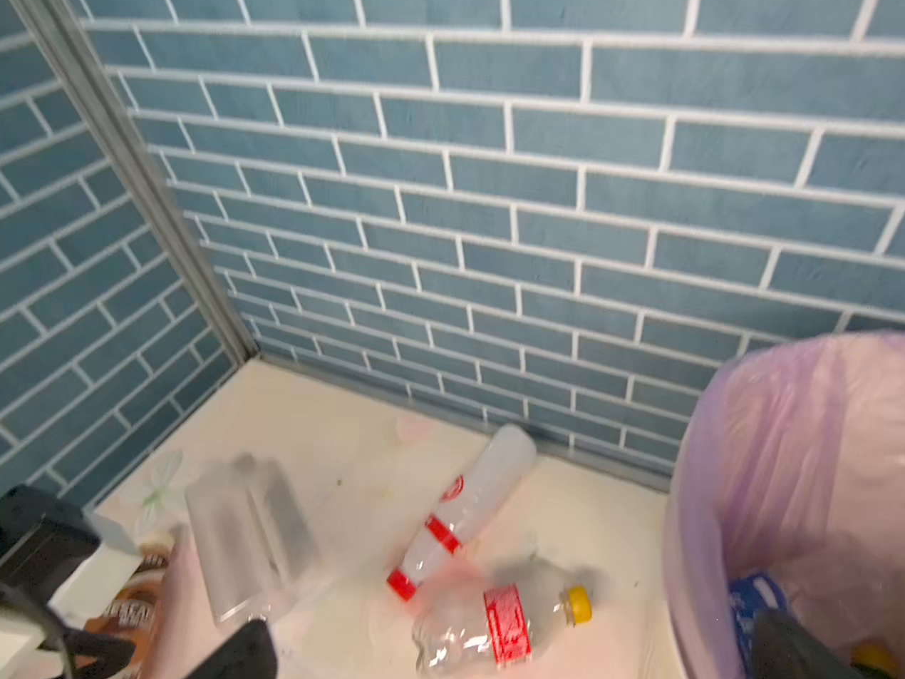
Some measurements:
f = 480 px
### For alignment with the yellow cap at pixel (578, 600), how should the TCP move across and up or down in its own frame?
Right: 7.1 cm, down: 31.2 cm

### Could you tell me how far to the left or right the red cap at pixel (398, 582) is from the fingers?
Left: 11.1 cm

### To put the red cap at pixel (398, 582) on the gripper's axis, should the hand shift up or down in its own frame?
Down

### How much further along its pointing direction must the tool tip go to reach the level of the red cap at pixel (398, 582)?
28.7 cm

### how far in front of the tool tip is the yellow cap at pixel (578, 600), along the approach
25.6 cm

